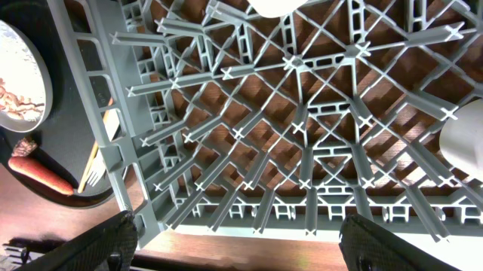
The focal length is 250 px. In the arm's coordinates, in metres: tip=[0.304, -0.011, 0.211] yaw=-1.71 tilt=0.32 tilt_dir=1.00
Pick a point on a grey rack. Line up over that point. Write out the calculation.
Grey rack: at (302, 128)
Spot straight below the gripper: (292, 113)
Offset right in the image: about 0.014 m
Offset up in the image: about -0.001 m
Image right, in the arm's axes = (cos(yaw), sin(yaw)) = (cos(-1.71), sin(-1.71)) = (-0.139, -0.990)
Image up, in the arm's axes = (-sin(yaw), cos(yaw)) = (0.990, -0.139)
Move = offset right * image right + offset up * image up = 0.014 * (-0.139, -0.990) + (-0.001) * (0.990, -0.139) = (-0.003, -0.014) m
Target = tip + move = (0.304, -0.011) + (-0.003, -0.014) = (0.301, -0.025) m
Length of the move = sqrt((-0.003)^2 + (-0.014)^2) = 0.014 m
Lined up before the move (within 0.02 m)? 0.014 < 0.02, so yes
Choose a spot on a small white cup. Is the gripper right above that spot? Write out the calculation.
Small white cup: at (464, 147)
Spot straight below the gripper: (292, 113)
Offset right in the image: about 0.147 m
Offset up in the image: about -0.008 m
Image right, in the arm's axes = (cos(yaw), sin(yaw)) = (cos(-1.71), sin(-1.71)) = (-0.139, -0.990)
Image up, in the arm's axes = (-sin(yaw), cos(yaw)) = (0.990, -0.139)
Move = offset right * image right + offset up * image up = 0.147 * (-0.139, -0.990) + (-0.008) * (0.990, -0.139) = (-0.028, -0.144) m
Target = tip + move = (0.304, -0.011) + (-0.028, -0.144) = (0.276, -0.155) m
Length of the move = sqrt((-0.028)^2 + (-0.144)^2) = 0.147 m
Lined up (within 0.02 m)? 0.147 >= 0.02, so no
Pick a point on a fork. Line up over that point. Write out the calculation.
Fork: at (94, 173)
Spot straight below the gripper: (292, 113)
Offset right in the image: about -0.330 m
Offset up in the image: about -0.128 m
Image right, in the arm's axes = (cos(yaw), sin(yaw)) = (cos(-1.71), sin(-1.71)) = (-0.139, -0.990)
Image up, in the arm's axes = (-sin(yaw), cos(yaw)) = (0.990, -0.139)
Move = offset right * image right + offset up * image up = -0.330 * (-0.139, -0.990) + (-0.128) * (0.990, -0.139) = (-0.081, 0.344) m
Target = tip + move = (0.304, -0.011) + (-0.081, 0.344) = (0.223, 0.333) m
Length of the move = sqrt((-0.081)^2 + 0.344^2) = 0.353 m
Lined up before the move (within 0.02 m)? 0.353 >= 0.02, so no
